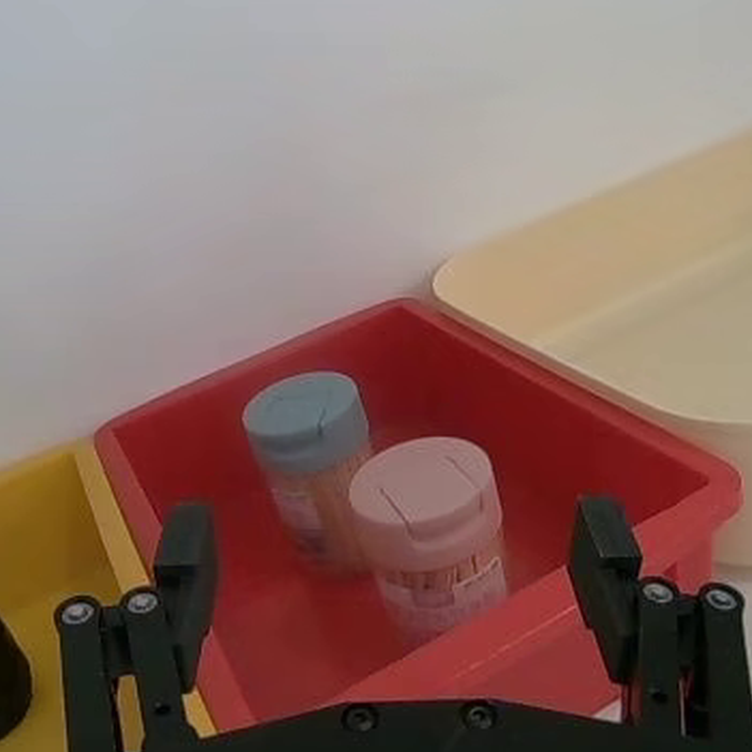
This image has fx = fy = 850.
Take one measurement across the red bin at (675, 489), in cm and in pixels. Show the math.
Actual size: about 21.6 cm
Opposite edges: (123, 522), (740, 496)
Size in pixels = sqrt((740 - 123)^2 + (522 - 496)^2) = 618 px
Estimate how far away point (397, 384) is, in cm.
44.8
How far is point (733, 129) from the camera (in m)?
0.53
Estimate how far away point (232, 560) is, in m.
0.39
